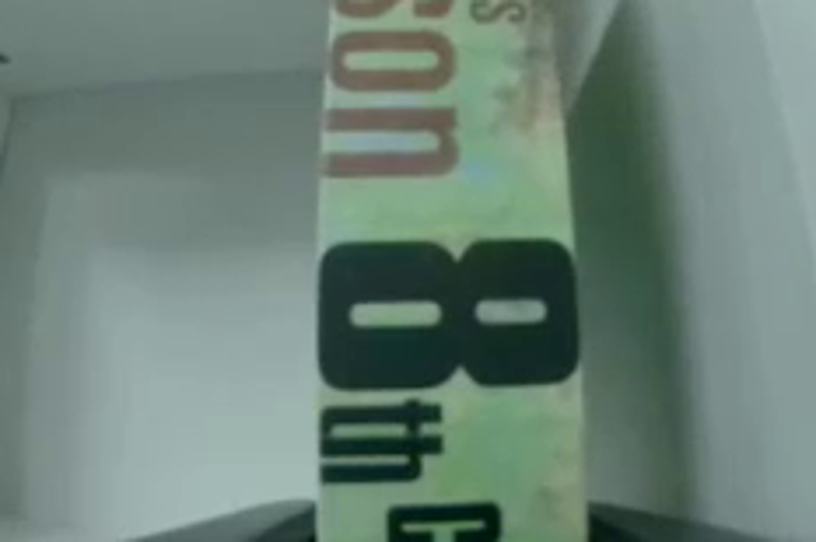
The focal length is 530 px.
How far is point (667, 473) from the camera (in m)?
0.12
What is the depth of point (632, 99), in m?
0.14
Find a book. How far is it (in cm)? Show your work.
Pixel: (443, 229)
Edge pixels: (320, 368), (579, 368)
Apparent span = 579 − 320 = 259 px
Actual span ≈ 4.1 cm
Depth = focal length × actual span / apparent span = 530 × 4.1 / 259 = 8.4 cm
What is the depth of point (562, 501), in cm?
7.7
